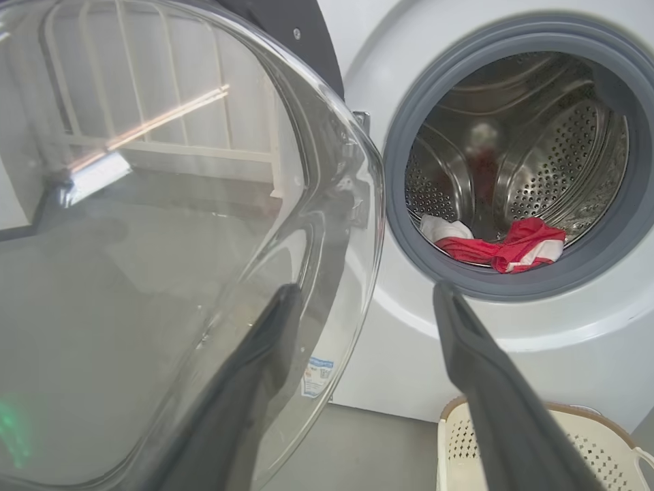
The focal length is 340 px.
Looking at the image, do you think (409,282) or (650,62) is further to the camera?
(409,282)

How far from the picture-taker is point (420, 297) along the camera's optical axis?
0.462 metres

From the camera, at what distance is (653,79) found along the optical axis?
10.37 inches

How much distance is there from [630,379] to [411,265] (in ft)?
1.153

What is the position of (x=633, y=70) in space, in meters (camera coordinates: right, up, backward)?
(0.281, 0.162, -0.265)

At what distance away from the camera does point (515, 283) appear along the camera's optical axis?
0.420 meters

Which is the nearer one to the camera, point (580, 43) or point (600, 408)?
point (580, 43)

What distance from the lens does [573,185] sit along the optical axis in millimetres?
595

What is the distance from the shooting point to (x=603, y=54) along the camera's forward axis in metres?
0.267

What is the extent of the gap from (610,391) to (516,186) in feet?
1.290

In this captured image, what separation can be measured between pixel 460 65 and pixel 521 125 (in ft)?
1.205

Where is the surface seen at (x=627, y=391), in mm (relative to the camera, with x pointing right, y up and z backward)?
(431, -212, -427)

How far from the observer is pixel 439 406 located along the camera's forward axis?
0.541 metres

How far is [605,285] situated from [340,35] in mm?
425

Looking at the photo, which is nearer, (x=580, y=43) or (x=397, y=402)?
(x=580, y=43)

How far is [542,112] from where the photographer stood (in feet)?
1.813

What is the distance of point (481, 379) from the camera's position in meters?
0.070

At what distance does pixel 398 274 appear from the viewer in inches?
17.76

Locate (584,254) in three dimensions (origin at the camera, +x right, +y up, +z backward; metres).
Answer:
(0.328, -0.013, -0.391)

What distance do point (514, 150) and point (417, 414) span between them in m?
0.524

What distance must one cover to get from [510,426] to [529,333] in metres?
0.464
